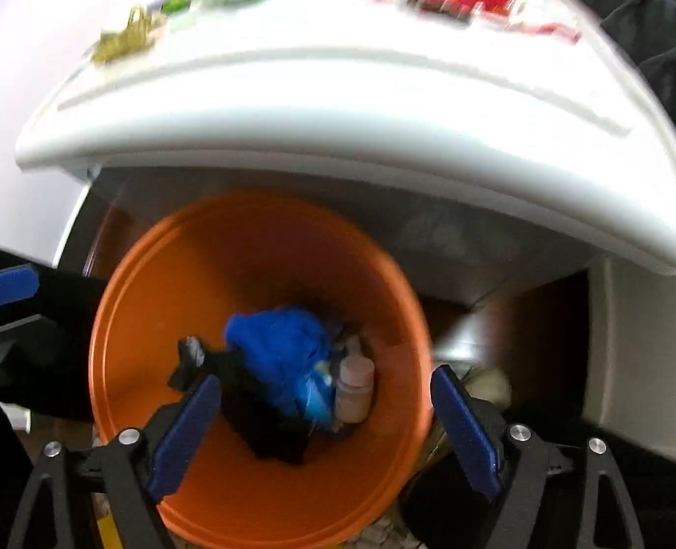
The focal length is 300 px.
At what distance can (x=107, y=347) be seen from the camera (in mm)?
178

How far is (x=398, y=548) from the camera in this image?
11.69 inches

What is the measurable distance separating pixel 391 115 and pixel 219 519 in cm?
24.9

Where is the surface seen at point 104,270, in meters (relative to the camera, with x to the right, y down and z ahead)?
(-0.515, -0.018, 0.529)

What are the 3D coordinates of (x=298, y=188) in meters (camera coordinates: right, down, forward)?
(-0.024, -0.055, 0.186)

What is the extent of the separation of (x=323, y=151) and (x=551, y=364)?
479 mm

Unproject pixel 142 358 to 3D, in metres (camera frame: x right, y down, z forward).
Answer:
(-0.170, 0.071, 0.217)

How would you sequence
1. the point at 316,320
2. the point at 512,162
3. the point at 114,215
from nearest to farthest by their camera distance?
1. the point at 512,162
2. the point at 316,320
3. the point at 114,215

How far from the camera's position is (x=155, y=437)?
65 mm

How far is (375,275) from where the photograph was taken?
0.171 meters

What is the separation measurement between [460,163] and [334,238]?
0.099 metres

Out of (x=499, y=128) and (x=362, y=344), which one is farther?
(x=362, y=344)

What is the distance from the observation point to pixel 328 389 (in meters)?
0.292

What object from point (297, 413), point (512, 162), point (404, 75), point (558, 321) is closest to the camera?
point (512, 162)

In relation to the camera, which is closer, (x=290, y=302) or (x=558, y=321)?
(x=290, y=302)

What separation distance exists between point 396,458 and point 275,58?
22.5cm

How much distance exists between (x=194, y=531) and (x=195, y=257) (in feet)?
0.692

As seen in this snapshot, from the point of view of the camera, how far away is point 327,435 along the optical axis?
28.0cm

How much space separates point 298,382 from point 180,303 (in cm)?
13.9

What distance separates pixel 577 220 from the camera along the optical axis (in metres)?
0.097

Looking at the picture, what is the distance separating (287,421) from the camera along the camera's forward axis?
0.916 feet

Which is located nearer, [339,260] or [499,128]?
[499,128]

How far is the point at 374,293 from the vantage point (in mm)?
198
